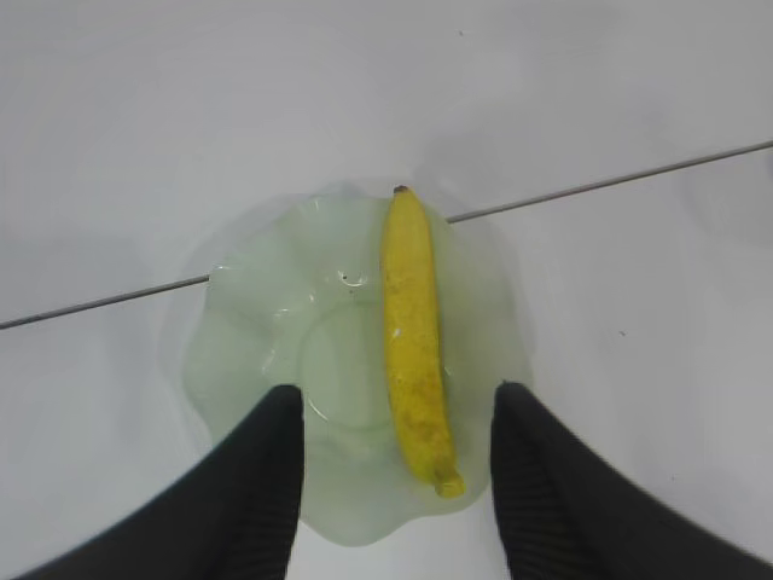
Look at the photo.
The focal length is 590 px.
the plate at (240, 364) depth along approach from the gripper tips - 247 mm.
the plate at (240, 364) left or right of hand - Left.
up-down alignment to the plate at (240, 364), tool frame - 129 mm down.
